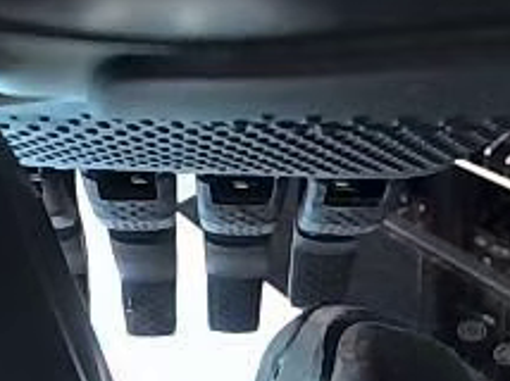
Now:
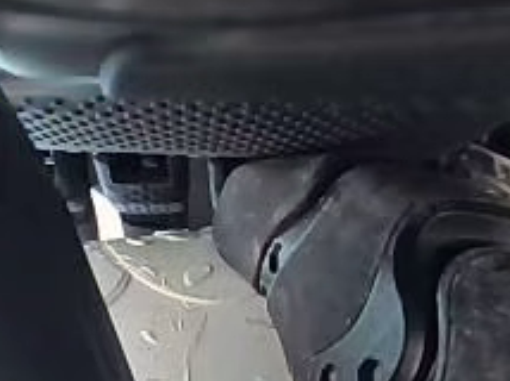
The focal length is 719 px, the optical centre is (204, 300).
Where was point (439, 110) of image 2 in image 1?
on the gripper
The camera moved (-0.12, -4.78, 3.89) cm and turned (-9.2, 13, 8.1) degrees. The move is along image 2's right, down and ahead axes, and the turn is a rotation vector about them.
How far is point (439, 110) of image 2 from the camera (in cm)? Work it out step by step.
Same point in image 1: it moves with the camera, so can't triangulate
Depth ≈ 6.7 cm
